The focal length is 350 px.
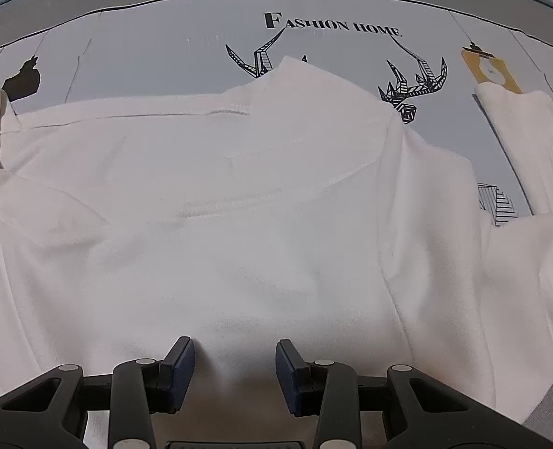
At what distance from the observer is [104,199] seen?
195 millimetres

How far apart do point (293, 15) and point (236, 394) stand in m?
0.305

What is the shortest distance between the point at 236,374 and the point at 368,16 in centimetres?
32.5

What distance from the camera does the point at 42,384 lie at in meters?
0.068

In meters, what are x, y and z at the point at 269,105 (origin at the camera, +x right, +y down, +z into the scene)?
(-0.003, -0.081, 0.228)

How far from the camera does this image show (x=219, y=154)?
21.1 centimetres

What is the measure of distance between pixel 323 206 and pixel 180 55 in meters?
0.172

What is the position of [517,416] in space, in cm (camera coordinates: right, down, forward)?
(15.0, 10.7, 15.1)

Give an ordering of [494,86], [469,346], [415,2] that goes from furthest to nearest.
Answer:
[415,2] → [494,86] → [469,346]

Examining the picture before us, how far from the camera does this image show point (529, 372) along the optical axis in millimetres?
162

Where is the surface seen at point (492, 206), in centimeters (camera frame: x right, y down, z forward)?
(14.8, -1.6, 20.7)

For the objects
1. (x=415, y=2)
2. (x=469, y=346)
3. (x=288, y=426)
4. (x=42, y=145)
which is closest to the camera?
(x=469, y=346)

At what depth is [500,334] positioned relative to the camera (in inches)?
6.76

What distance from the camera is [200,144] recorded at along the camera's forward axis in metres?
0.214

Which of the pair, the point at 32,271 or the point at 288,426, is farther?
the point at 32,271

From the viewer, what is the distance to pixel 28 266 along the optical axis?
6.87 inches

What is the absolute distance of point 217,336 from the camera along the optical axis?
0.165 m

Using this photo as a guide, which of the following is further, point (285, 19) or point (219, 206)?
point (285, 19)

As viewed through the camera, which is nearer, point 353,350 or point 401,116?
point 353,350

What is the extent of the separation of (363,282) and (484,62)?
0.274 metres

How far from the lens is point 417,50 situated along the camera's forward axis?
0.272 meters

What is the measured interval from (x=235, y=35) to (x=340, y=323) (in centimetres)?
24.0
